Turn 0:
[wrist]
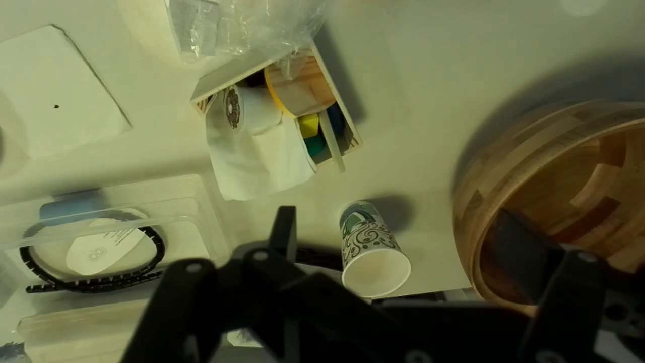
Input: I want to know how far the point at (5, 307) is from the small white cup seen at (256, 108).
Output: 513 mm
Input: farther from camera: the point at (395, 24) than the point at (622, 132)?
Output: nope
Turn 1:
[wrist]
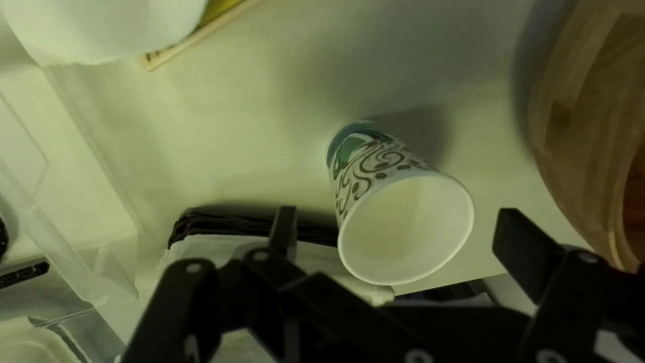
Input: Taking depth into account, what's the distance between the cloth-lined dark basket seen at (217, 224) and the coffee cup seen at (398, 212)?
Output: 151 mm
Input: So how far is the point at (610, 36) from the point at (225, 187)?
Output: 276 mm
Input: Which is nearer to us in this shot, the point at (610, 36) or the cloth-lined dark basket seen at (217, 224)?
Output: the point at (610, 36)
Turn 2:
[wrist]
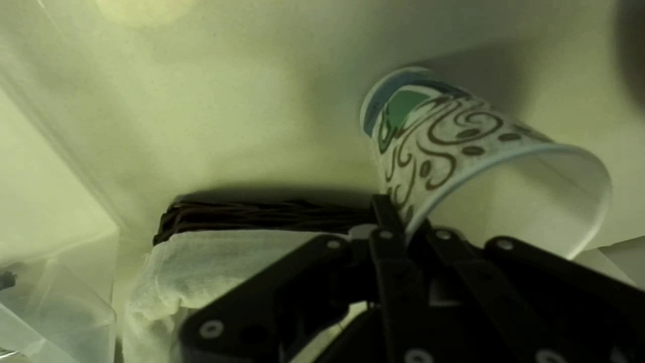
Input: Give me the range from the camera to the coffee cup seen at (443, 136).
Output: 150 mm
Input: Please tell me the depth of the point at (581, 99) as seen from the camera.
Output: 259 mm
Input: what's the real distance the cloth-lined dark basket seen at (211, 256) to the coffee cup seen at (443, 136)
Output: 132 mm
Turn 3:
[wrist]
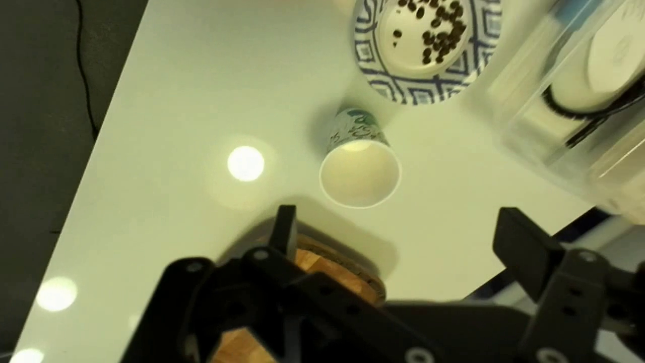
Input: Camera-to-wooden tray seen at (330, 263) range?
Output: 573 mm
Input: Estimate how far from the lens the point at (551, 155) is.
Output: 489 mm
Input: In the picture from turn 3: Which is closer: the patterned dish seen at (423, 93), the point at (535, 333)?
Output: the point at (535, 333)
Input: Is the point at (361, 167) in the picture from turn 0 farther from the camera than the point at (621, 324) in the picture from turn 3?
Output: yep
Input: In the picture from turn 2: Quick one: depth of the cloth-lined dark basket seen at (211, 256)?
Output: 197 mm
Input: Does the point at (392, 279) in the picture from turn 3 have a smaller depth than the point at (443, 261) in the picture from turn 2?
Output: nope
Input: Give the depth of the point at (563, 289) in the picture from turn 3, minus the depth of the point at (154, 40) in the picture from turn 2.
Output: -97 mm
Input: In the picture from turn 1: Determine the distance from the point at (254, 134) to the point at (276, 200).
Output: 69 mm
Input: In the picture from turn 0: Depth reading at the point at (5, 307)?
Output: 548 mm
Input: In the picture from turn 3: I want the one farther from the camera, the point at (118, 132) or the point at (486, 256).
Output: the point at (486, 256)
